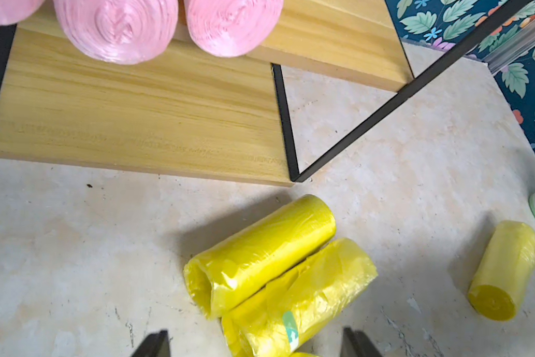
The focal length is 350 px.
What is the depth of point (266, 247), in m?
0.291
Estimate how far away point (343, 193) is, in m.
0.424
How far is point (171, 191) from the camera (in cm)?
32.7
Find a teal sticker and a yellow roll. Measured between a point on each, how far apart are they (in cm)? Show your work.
Teal sticker: at (286, 316), depth ~ 26.8 cm
Yellow roll: at (234, 267), depth ~ 26.9 cm
Gap in the image plane ~ 5.4 cm
Depth gap = 26.9 - 26.8 = 0.1 cm
Distance = sqrt(gap in the image plane**2 + depth gap**2) = sqrt(5.4**2 + 0.1**2) = 5.4 cm
